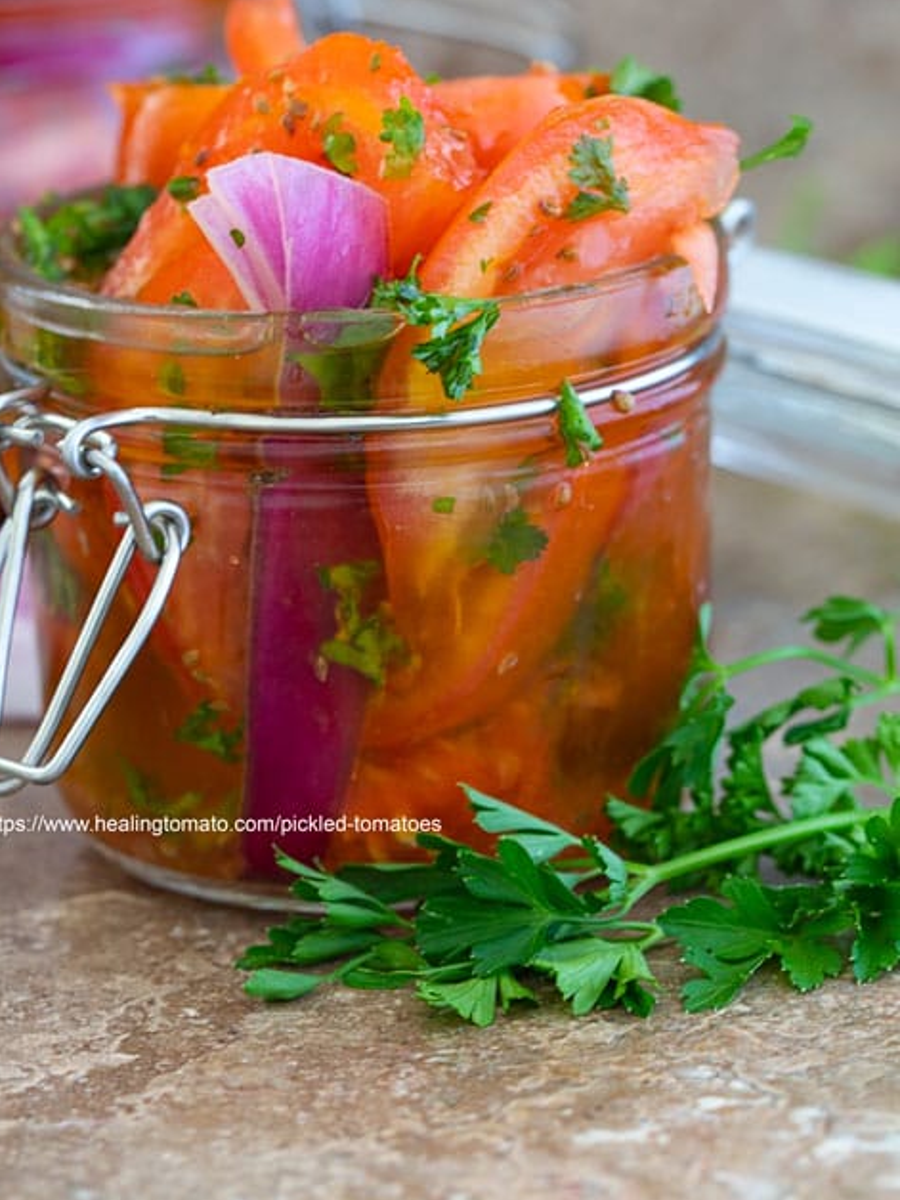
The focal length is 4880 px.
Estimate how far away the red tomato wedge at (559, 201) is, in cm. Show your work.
Endpoints: (420, 268), (717, 278)
Real size ~ 3.6 cm
Size in pixels = sqrt((717 - 420)**2 + (278 - 268)**2) = 297 px
Depth = focal length * real size / size in pixels = 4880 * 3.6 / 297 = 59.2 cm
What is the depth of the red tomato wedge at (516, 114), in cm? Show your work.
Endpoints: (479, 161), (607, 74)
Real size ~ 1.9 cm
Size in pixels = sqrt((607 - 479)**2 + (161 - 74)**2) = 155 px
Depth = focal length * real size / size in pixels = 4880 * 1.9 / 155 = 59.8 cm
